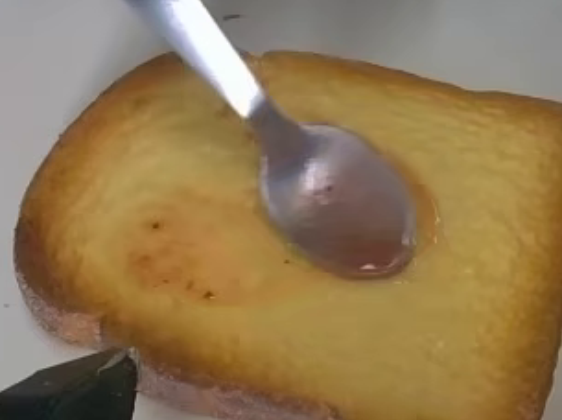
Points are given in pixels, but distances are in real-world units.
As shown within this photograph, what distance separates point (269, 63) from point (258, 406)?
0.101m

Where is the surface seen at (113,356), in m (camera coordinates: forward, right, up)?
(0.096, -0.022, -0.020)

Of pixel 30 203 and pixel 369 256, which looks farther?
pixel 30 203

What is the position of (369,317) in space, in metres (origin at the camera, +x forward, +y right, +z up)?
(0.149, 0.018, -0.022)

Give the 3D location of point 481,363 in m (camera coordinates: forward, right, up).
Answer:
(0.141, 0.040, -0.031)

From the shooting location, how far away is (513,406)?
5.30 inches

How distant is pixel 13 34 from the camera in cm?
26.0

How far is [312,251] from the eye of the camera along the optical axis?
16.0 cm

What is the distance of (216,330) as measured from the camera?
150 millimetres

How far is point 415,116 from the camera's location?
0.611 ft

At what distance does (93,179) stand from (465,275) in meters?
0.092

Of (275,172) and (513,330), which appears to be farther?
(275,172)

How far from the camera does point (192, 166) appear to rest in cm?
18.3

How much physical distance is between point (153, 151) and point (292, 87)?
4.0 cm

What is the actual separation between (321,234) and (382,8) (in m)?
0.117

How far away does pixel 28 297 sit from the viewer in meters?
0.172

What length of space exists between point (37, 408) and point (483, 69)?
0.184 m

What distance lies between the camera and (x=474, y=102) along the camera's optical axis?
0.619ft

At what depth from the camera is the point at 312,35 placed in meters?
0.244
